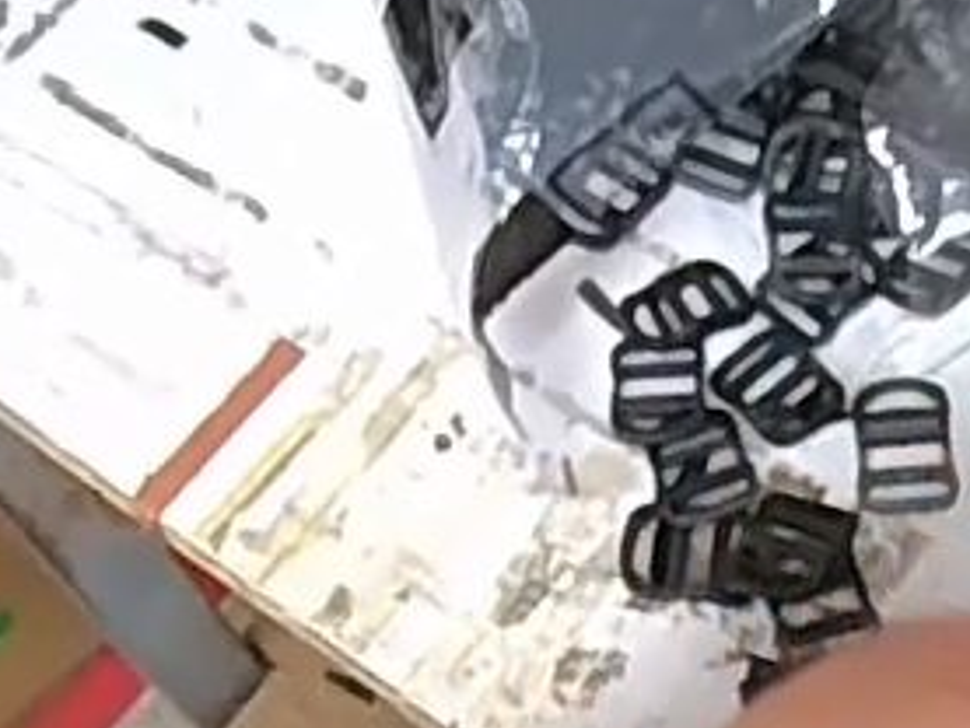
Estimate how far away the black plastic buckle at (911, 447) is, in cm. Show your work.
Opposite edges: (905, 377), (905, 517)
True size ~ 3.8 cm
Size in the image = 517 - 377 = 140 px
Focal length ~ 1950 px
Distance = focal length * true size / size in the image = 1950 * 3.8 / 140 = 52.9 cm
